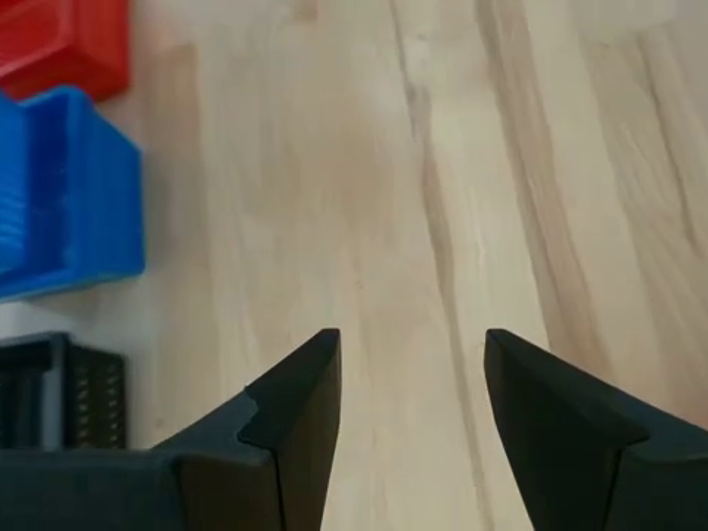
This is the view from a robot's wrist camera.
Point x=282, y=345 appears at a camera distance of twenty-eight centimetres.
The estimated depth of point x=660, y=230 from the camera is twenty-one centimetres.
Along the camera's viewing axis, point x=457, y=465 is twenty-three centimetres out.
The picture puts point x=571, y=46 at a depth of twenty-four centimetres.
The scene depth at point x=161, y=250 is thirty-two centimetres.
The segment joining point x=282, y=345 and point x=161, y=250 has a length of eleven centimetres.
Seen from the camera, point x=518, y=378 lies at a depth of eight centimetres.
